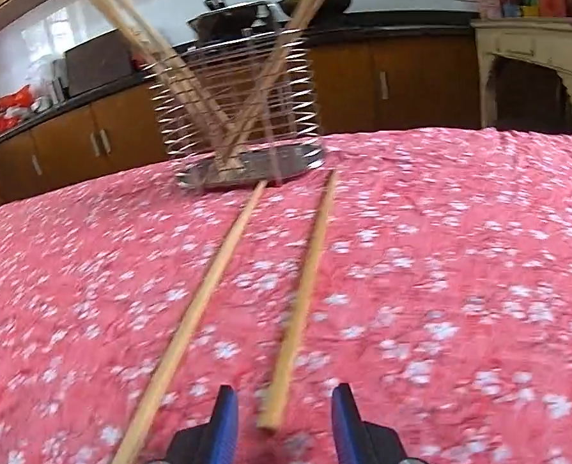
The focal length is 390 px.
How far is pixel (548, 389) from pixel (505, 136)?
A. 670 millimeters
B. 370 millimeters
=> B
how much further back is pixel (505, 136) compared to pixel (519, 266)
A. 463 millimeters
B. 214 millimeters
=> B
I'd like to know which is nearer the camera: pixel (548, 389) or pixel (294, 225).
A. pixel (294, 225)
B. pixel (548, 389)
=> B
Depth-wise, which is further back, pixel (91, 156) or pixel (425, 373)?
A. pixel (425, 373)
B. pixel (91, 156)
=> B
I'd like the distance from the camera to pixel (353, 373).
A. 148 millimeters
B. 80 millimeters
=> A
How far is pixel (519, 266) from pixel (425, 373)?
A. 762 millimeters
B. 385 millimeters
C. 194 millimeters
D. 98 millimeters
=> D
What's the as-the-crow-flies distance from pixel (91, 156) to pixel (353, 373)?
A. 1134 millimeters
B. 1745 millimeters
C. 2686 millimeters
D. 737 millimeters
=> B
